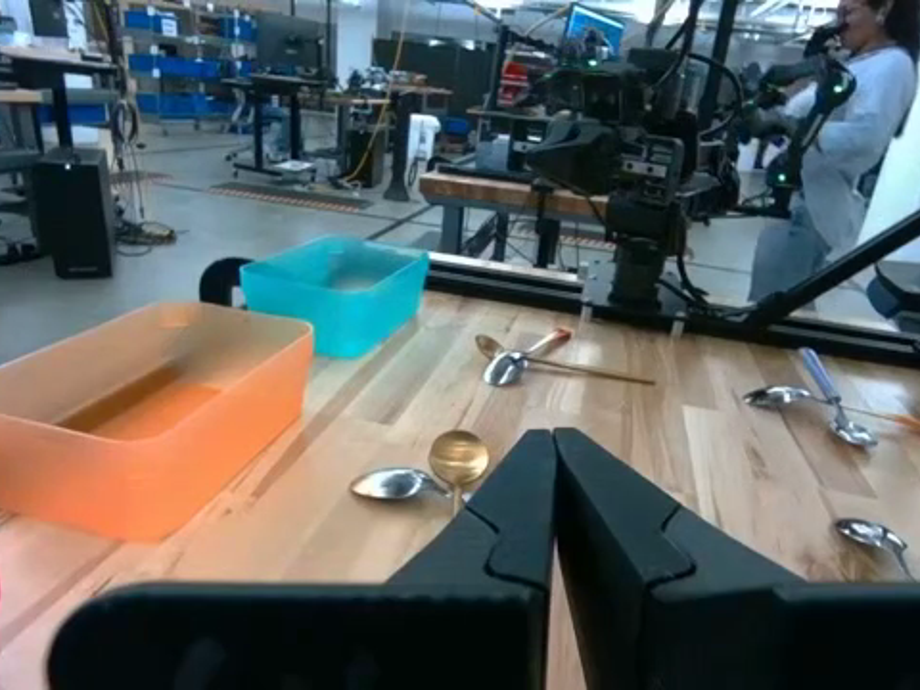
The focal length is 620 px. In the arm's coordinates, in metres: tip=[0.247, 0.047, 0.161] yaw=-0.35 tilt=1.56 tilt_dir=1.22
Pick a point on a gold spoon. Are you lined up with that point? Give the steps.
Gold spoon: pixel (455, 457)
Spot straight below the gripper: below the picture
Error right in the picture ≈ -0.026 m
Error up in the picture ≈ 0.274 m
Picture right, in the arm's axes = (cos(yaw), sin(yaw)) = (cos(-0.35), sin(-0.35)) = (0.939, -0.343)
Picture up, in the arm's axes = (-sin(yaw), cos(yaw)) = (0.343, 0.939)
Move = error right * picture right + error up * picture up = -0.026 * (0.939, -0.343) + 0.274 * (0.343, 0.939) = (0.070, 0.266) m
Goal = tip + move = (0.247, 0.047) + (0.070, 0.266) = (0.317, 0.313) m
Distance to move = sqrt(0.070^2 + 0.266^2) = 0.275 m
Lined up (within 0.02 m)? 0.275 >= 0.02, so no
